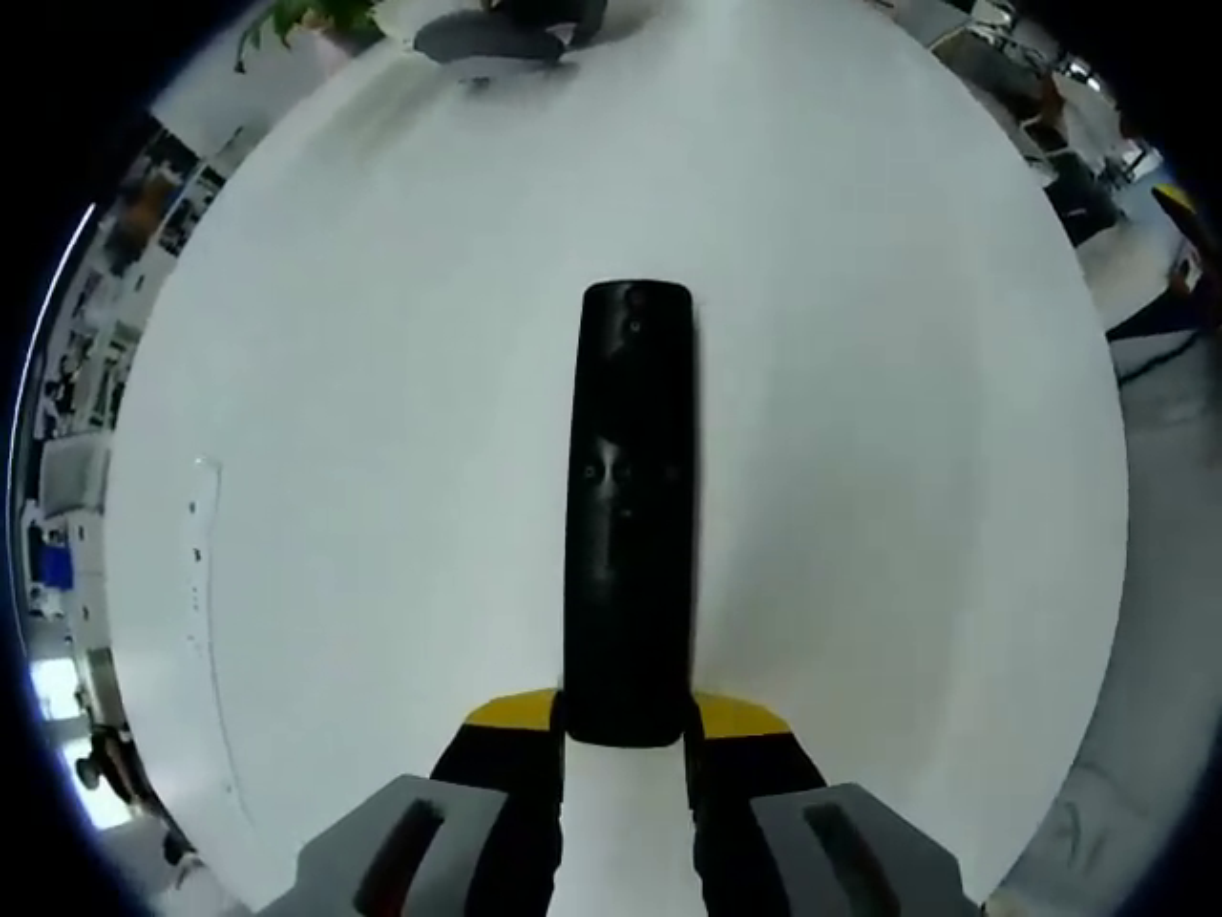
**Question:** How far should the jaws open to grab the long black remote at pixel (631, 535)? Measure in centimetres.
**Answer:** roughly 3.6 cm

